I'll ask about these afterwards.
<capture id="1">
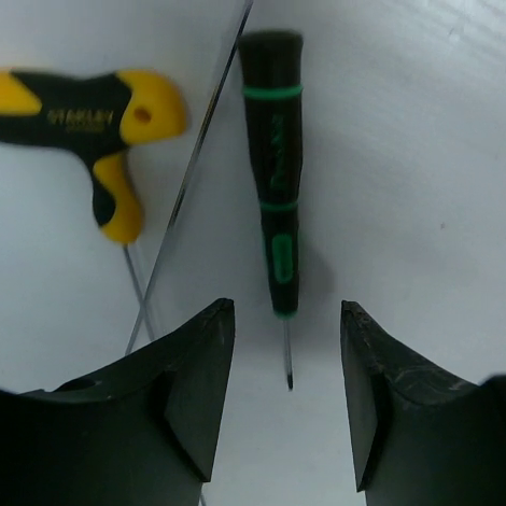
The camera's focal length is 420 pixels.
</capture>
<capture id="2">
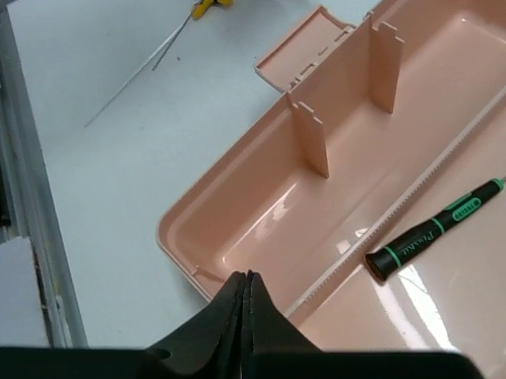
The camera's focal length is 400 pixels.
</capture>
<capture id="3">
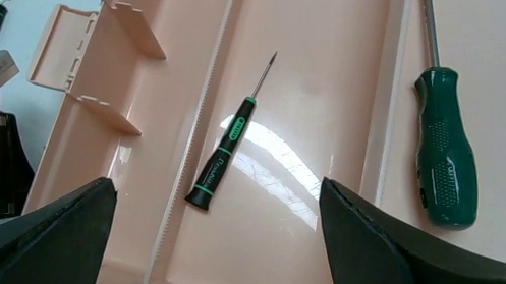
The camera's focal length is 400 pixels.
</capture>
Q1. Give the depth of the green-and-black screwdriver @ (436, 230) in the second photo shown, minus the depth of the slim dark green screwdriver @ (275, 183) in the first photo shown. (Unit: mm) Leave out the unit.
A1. 119

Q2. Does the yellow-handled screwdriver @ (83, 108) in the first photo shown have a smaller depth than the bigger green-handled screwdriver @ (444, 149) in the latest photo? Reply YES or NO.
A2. YES

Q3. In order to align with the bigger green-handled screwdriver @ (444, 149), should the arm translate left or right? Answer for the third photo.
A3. right

